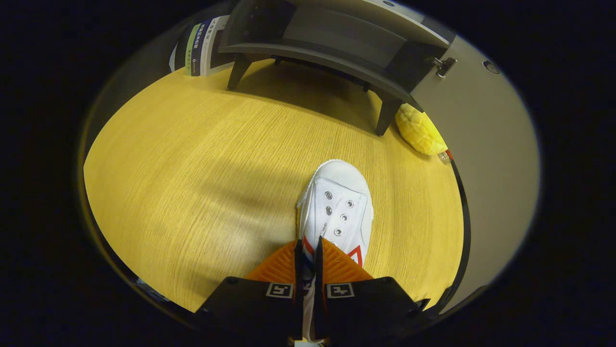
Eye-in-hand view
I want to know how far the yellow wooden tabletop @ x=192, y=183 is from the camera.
15.1 centimetres
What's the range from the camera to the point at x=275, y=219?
16.2 centimetres
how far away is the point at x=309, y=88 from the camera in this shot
31.8 centimetres
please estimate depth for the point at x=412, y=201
23.6 centimetres
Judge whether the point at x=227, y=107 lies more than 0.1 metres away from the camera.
Yes
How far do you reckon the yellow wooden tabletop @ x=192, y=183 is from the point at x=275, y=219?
11.4 centimetres
